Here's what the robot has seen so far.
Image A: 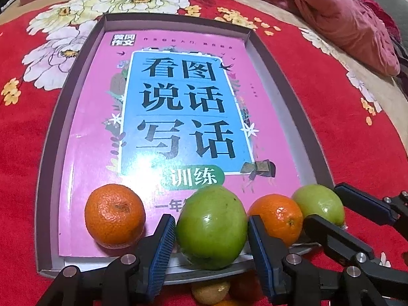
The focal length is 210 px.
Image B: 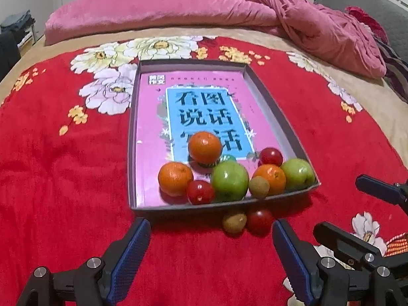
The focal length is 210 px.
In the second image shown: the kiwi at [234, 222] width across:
2.5 cm
